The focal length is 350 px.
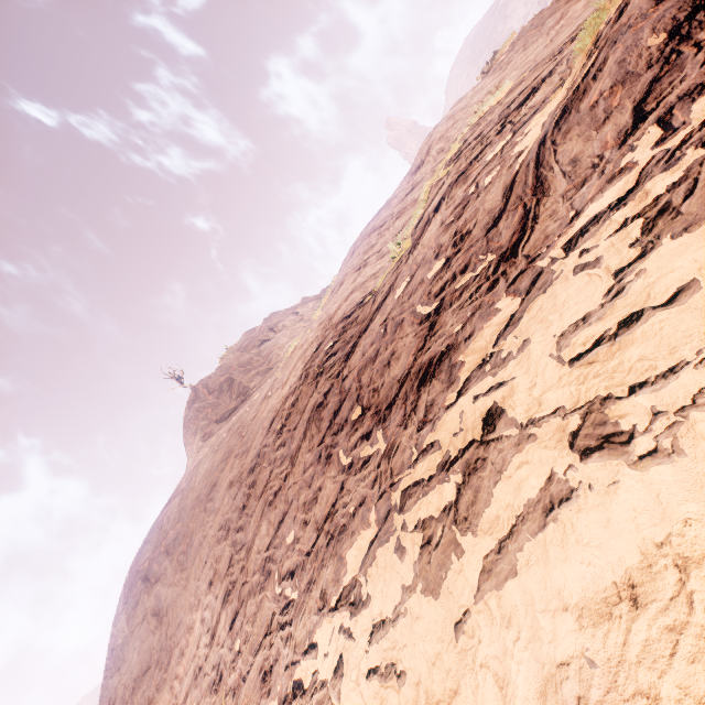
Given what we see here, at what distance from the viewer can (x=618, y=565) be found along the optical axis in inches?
58.3

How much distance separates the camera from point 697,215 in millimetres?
2090

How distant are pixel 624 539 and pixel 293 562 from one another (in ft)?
20.9

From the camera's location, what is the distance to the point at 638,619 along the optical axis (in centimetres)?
130

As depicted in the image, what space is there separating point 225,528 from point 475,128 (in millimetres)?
14104

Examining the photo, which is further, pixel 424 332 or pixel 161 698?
pixel 161 698

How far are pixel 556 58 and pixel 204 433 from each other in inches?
1151

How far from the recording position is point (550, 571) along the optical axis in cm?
174

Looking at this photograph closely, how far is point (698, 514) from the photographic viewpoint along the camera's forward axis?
1.29m

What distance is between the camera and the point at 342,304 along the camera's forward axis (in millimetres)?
11609

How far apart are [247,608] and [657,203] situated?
1001cm

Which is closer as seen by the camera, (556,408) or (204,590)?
(556,408)

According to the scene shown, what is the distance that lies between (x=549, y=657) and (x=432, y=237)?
21.3 ft

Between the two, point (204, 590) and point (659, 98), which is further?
point (204, 590)

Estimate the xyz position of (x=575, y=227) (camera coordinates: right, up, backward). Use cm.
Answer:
(210, 118, -331)

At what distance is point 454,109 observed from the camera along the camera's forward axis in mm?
14055

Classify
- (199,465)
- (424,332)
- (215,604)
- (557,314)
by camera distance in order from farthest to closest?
1. (199,465)
2. (215,604)
3. (424,332)
4. (557,314)

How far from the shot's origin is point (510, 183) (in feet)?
16.1

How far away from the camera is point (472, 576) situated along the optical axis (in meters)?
2.28

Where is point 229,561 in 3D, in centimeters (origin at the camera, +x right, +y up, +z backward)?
(-370, -628, -1061)

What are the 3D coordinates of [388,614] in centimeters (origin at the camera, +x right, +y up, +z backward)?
(31, -226, -305)

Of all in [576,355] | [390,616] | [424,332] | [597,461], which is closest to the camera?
[597,461]

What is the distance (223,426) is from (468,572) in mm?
24437
